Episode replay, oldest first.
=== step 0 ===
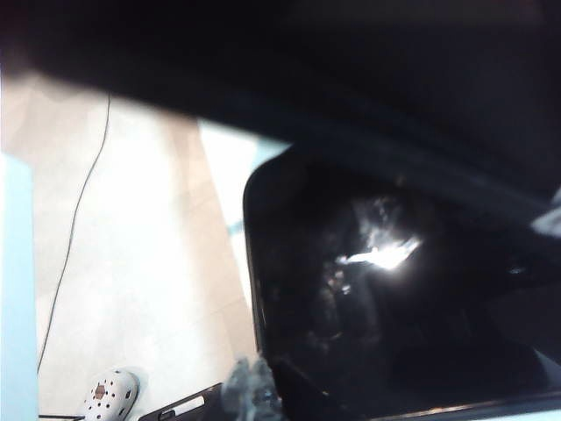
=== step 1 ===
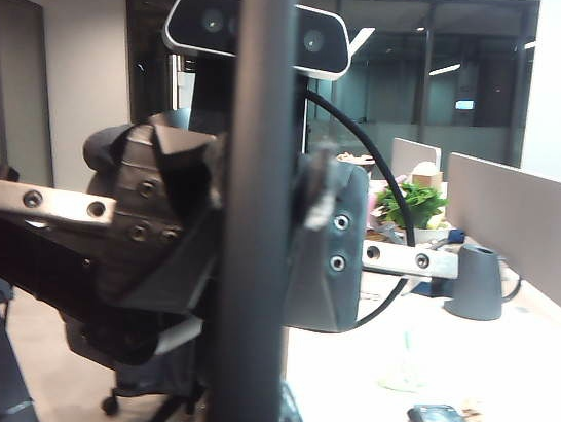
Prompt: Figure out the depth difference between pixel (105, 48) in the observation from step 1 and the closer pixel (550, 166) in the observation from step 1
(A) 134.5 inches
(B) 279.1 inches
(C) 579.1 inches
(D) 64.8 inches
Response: (D) 64.8 inches

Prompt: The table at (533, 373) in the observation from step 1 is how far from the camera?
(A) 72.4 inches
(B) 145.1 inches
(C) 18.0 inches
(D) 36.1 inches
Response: (D) 36.1 inches

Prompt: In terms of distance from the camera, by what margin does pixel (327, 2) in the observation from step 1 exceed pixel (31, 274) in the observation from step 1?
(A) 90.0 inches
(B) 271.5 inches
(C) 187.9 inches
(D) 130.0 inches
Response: (C) 187.9 inches

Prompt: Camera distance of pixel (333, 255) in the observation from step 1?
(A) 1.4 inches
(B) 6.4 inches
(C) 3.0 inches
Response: (B) 6.4 inches

